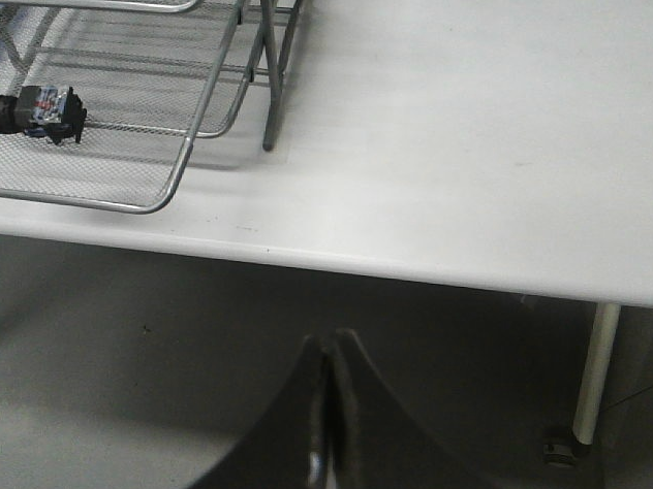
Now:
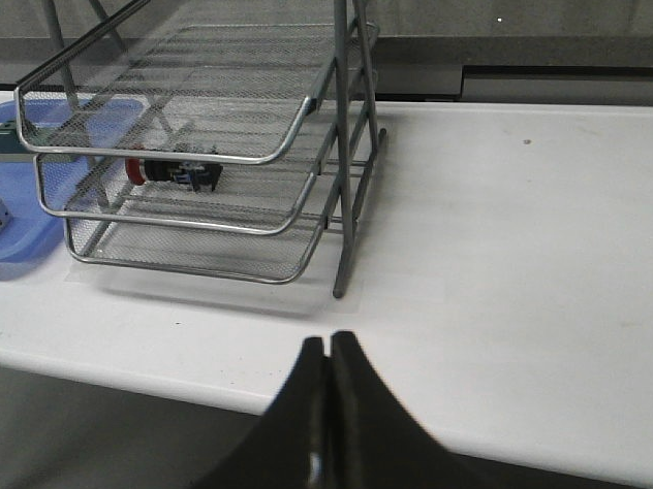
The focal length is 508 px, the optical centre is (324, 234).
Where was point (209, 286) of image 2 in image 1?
[138, 142]
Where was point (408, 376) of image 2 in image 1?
[332, 217]
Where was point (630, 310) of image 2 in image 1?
[525, 151]
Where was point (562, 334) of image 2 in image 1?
[466, 175]
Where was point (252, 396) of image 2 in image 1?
[195, 241]
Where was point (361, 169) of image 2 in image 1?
[286, 17]
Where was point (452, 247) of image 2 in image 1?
[374, 98]
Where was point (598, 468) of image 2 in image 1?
[484, 280]
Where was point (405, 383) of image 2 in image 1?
[329, 223]
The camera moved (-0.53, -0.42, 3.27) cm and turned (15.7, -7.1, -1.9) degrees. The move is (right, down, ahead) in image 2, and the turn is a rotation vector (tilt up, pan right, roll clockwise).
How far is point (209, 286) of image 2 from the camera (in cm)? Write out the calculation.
Same point in image 1: (138, 142)
Lens distortion: small
Corrected for the turn = (138, 142) rotated by (-15.7, 7.1, 1.9) degrees = (209, 278)
Parallax in y = 278 - 286 = -8 px, too small to triangulate
Depth ≈ 50.6 cm
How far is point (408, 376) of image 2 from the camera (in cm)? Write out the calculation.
Same point in image 1: (332, 217)
Lens distortion: small
Corrected for the turn = (332, 217) rotated by (-15.7, 7.1, 1.9) degrees = (395, 361)
Parallax in y = 361 - 376 = -15 px
Pixels from centre = 361 - 234 = 127 px
Depth = (focal length * move down - pixels from centre * move ahead) / parallax = (508 * (-0.42) - 127 * 3.27) / (-15) = (-213.36 - 415.29) / (-15) = -628.65 / (-15) = 41.9 cm
